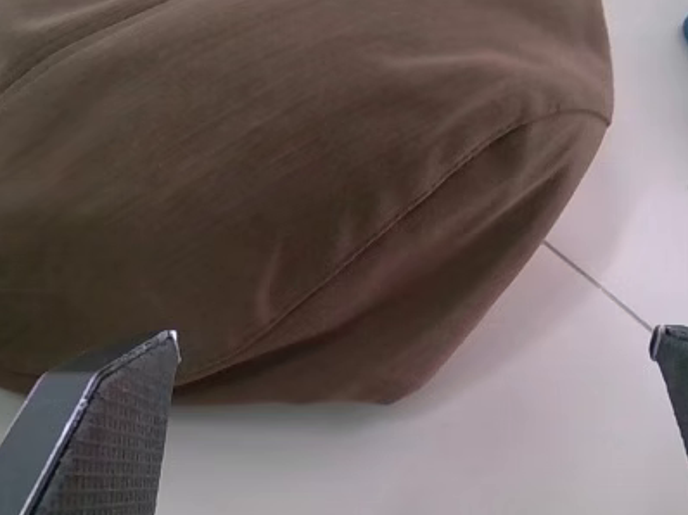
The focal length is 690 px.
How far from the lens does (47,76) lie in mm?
180

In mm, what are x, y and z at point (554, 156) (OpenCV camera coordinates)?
(56, -27, 189)

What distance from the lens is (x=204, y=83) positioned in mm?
166

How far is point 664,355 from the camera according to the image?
0.10 metres

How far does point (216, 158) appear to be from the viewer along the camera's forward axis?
0.530ft

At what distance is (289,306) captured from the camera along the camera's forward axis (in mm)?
171

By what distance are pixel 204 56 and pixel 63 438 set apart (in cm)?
12.4

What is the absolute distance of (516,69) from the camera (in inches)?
7.03

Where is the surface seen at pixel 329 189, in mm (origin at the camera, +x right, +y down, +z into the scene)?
(-4, -16, 162)

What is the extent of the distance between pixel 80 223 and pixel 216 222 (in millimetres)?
35

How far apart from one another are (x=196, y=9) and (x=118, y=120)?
0.04m

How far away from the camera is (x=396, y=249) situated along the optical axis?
0.17 meters

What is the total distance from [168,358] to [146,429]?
11 mm

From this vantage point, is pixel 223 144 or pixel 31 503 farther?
pixel 223 144

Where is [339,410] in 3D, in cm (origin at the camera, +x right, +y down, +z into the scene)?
(-0.1, 4.8, 21.1)

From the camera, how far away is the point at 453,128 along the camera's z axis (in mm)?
167

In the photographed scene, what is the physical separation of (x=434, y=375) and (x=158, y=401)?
147 millimetres

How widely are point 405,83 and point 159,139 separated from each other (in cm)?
6.0

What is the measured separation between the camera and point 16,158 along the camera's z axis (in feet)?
0.59

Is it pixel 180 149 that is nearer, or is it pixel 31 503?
pixel 31 503
